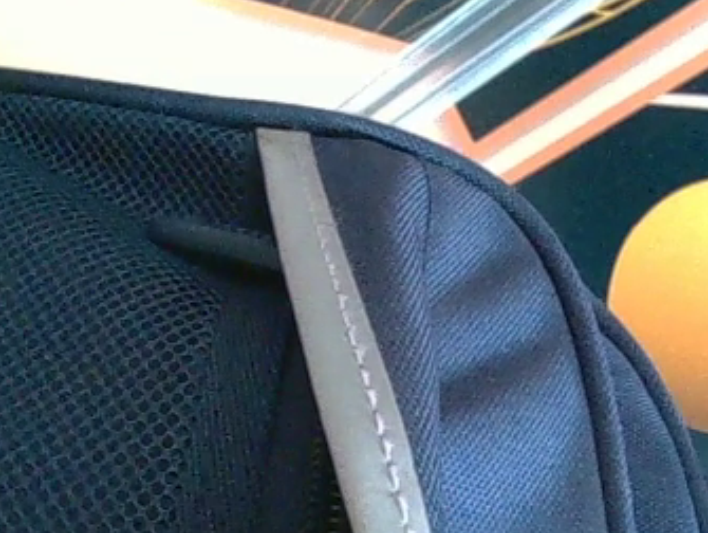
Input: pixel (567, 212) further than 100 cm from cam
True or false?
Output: False.
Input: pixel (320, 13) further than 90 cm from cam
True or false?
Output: False.
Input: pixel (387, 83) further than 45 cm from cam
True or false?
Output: True.
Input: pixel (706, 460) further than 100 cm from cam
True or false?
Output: False.
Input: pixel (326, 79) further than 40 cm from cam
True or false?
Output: True.
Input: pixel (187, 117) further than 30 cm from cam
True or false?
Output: False.
